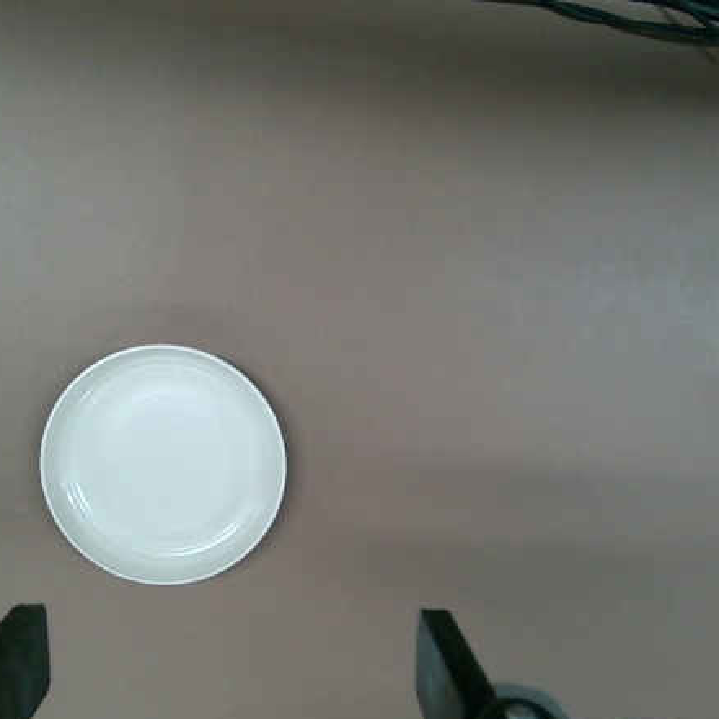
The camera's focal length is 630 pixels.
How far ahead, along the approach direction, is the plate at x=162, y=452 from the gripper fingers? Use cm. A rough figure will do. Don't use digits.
Thirty-six centimetres.
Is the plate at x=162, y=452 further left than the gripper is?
Yes.
